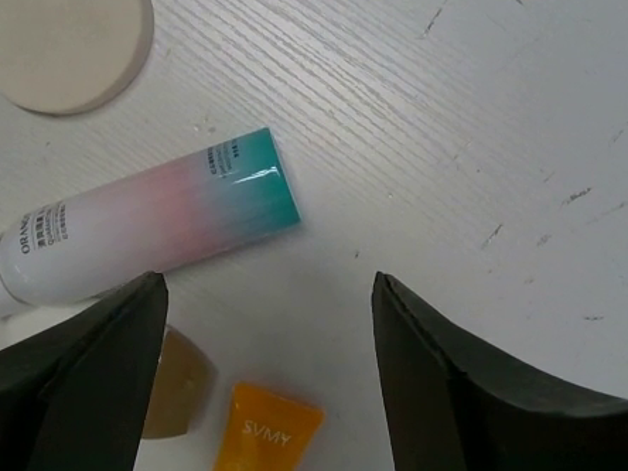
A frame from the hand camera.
Tell the distance of the fingers tips to the orange tube at (270, 429). Reply in plain English. From the fingertips, the distance to the orange tube at (270, 429) comes to 5.5 inches.
